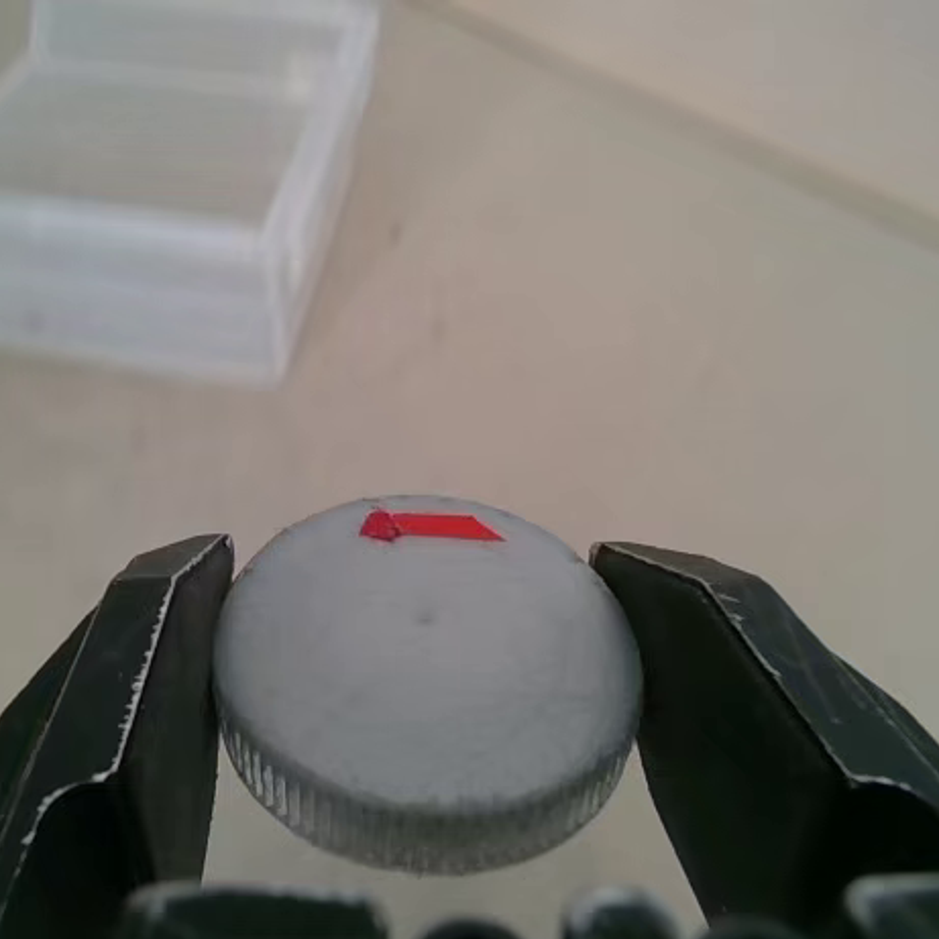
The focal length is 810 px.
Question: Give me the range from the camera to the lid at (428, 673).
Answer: Approximately 0.079 metres.

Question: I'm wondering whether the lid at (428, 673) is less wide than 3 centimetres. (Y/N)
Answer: N

